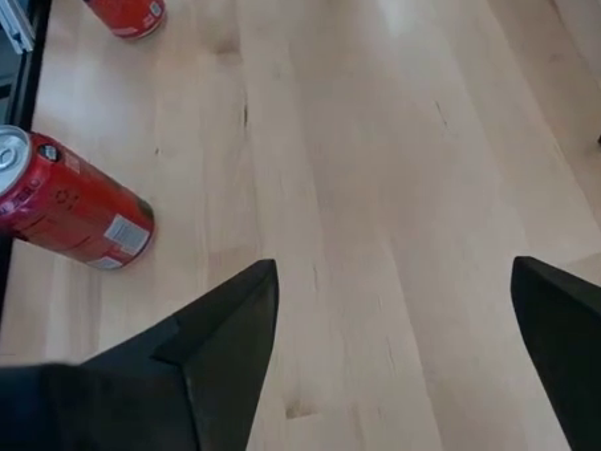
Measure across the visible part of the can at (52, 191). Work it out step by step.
Actual size ≈ 6.4 cm
Edge pixels: (34, 244), (68, 149)
Size in the image = √((68 - 34)² + (244 - 149)²) = 101 px
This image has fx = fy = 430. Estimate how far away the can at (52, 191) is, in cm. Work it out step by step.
Depth = focal length × actual size / size in the image = 430 × 6.4 / 101 = 27.2 cm
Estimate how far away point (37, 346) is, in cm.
33.5
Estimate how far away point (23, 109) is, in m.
0.45
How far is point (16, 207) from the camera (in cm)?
25.0
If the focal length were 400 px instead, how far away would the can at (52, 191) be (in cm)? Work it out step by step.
Depth = focal length × actual size / size in the image = 400 × 6.4 / 101 = 25.3 cm
